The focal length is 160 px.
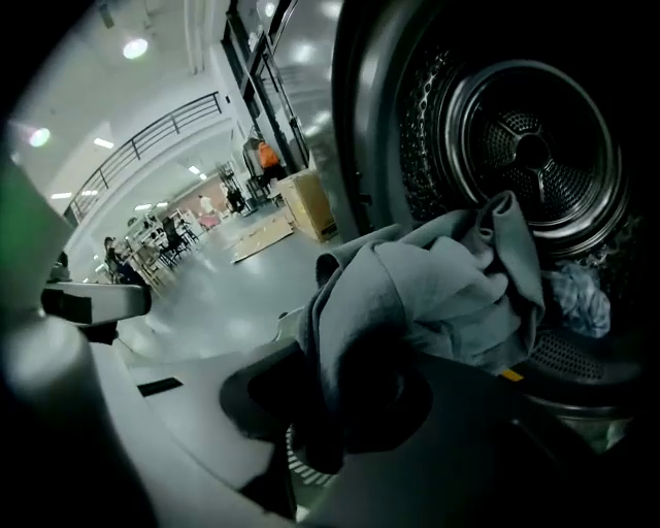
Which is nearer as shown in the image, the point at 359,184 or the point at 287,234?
the point at 359,184

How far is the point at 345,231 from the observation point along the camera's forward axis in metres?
0.256

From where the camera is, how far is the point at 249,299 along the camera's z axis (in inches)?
34.21

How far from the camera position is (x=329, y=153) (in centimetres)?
17.2

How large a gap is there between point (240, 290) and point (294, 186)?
0.773 m

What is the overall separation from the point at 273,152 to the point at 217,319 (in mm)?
2634

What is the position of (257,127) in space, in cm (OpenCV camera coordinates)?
(-161.4, -294.9, 264.7)

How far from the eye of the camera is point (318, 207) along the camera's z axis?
0.989m

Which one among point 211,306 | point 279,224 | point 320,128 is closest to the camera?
point 320,128

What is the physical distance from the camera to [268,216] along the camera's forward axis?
238.1 cm

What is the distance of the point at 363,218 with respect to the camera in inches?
8.21

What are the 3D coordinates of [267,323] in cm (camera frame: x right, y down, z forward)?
(-29.7, 30.0, 68.3)

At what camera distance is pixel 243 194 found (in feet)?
12.832

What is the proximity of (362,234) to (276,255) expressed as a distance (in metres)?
1.075

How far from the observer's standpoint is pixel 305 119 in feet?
0.533

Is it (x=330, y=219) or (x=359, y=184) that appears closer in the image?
(x=359, y=184)

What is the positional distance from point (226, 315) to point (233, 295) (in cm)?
16.6

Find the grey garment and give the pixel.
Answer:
(433, 289)
